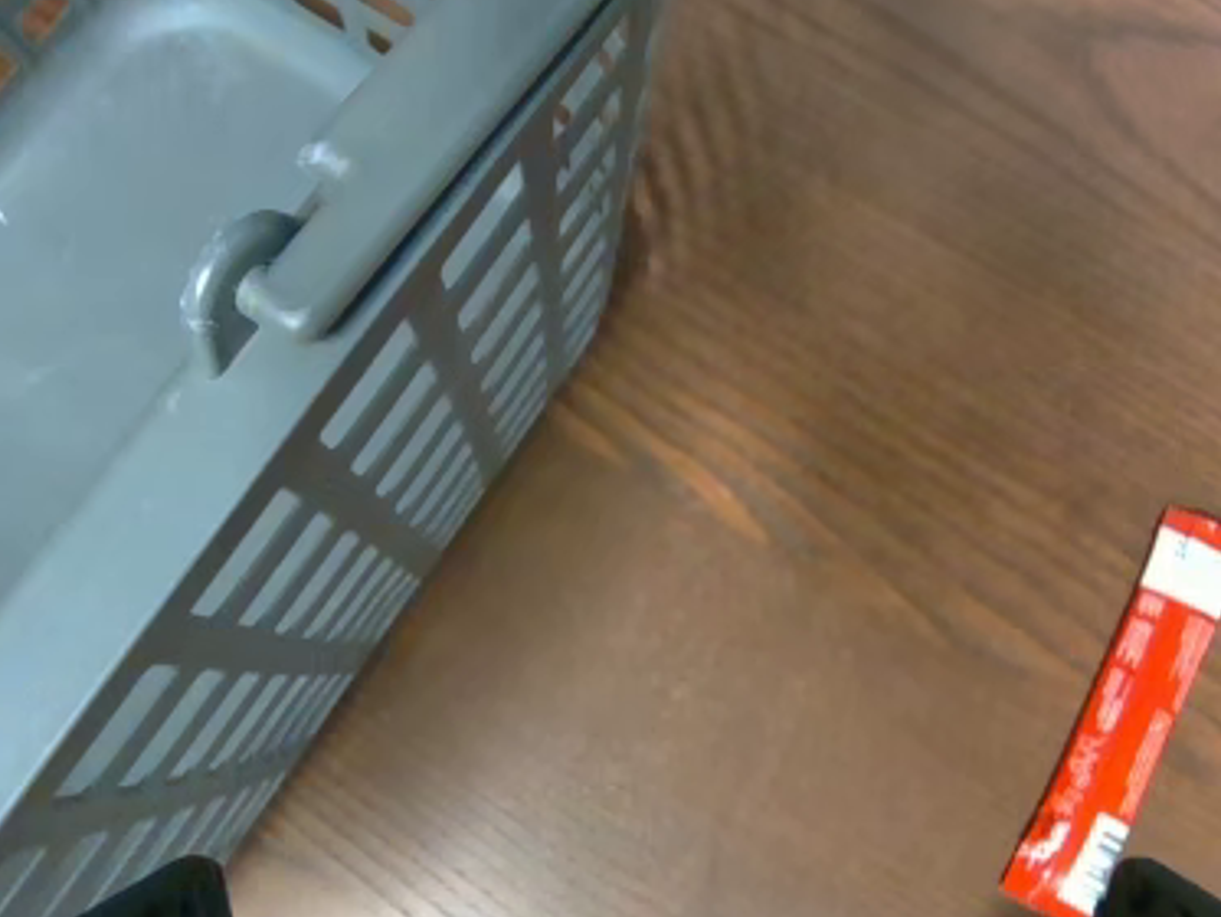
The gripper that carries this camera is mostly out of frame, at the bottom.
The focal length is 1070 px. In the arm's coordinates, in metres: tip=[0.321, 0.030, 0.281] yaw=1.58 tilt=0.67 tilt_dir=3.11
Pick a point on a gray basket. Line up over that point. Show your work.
Gray basket: pixel (86, 682)
Where the gripper would land: (628, 801)
Gap right in the image ≈ -0.070 m
Gap up in the image ≈ 0.023 m
Image right, in the arm's axes = (cos(yaw), sin(yaw)) = (cos(1.58), sin(1.58)) = (-0.009, 1.000)
Image up, in the arm's axes = (-sin(yaw), cos(yaw)) = (-1.000, -0.009)
Move = gap right × image right + gap up × image up = -0.070 × (-0.009, 1.000) + 0.023 × (-1.000, -0.009) = (-0.022, -0.070) m
Target = tip + move = (0.321, 0.030) + (-0.022, -0.070) = (0.299, -0.040) m
Length of the move = √((-0.022)² + (-0.070)²) = 0.073 m
Lined up before moving (within 0.02 m)? 0.073 ≥ 0.02, so no
